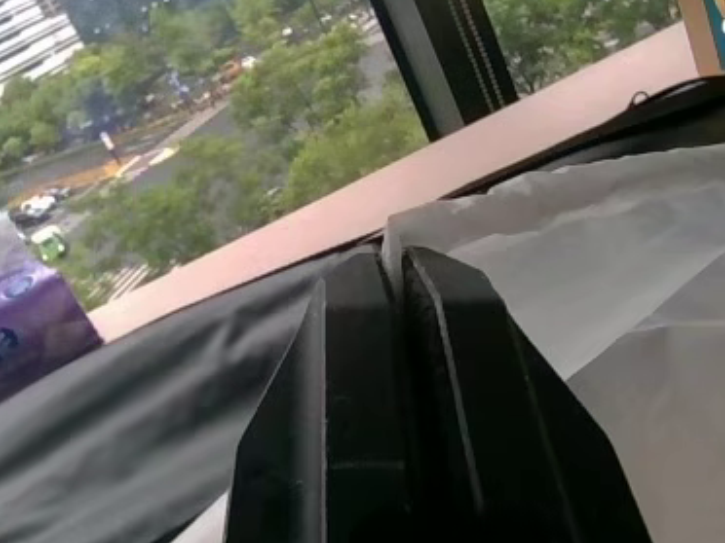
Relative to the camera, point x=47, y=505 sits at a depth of 12.3 in.
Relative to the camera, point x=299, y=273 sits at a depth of 15.3 in.
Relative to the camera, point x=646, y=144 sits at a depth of 13.7 in.
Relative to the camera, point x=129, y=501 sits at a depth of 11.7 in.
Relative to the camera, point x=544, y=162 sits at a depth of 13.9 in.
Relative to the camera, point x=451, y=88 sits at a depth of 40.5 in.
